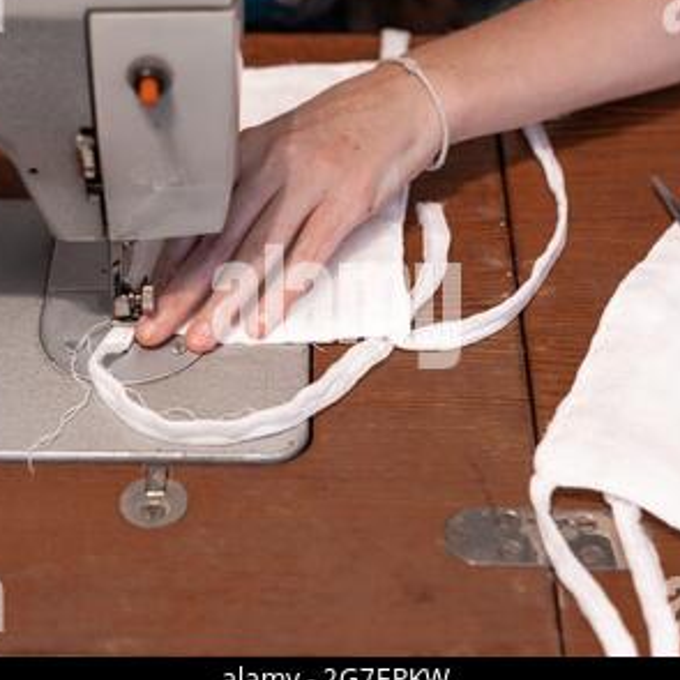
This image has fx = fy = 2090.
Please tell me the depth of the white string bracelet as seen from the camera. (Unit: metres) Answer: ~1.107 m
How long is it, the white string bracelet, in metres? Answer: ~0.062 m
